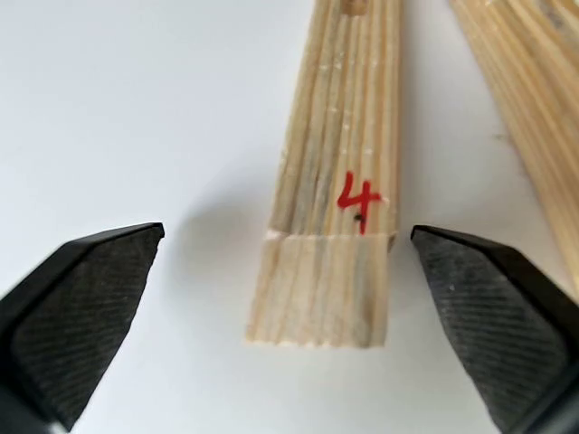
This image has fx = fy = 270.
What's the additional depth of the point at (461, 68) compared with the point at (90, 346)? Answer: About 62 mm
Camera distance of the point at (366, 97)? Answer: About 108 mm
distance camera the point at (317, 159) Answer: About 94 mm
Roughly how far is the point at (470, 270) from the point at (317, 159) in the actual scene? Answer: About 56 mm
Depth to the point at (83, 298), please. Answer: About 63 mm
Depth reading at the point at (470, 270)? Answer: About 70 mm
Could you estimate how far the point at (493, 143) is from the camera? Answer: About 113 mm
